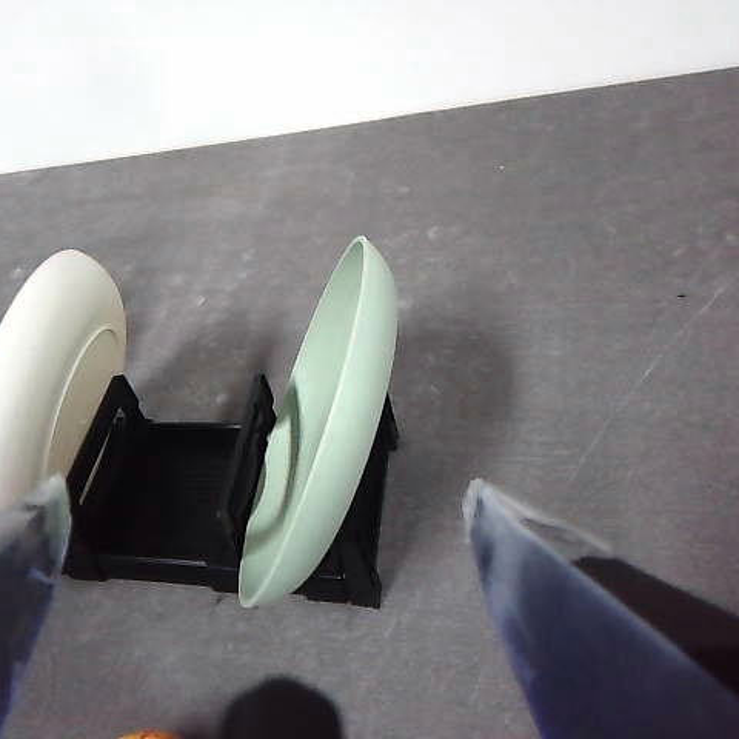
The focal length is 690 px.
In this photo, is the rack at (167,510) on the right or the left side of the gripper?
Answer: left
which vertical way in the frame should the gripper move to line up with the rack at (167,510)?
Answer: down
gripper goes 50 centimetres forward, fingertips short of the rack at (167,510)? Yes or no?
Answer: no
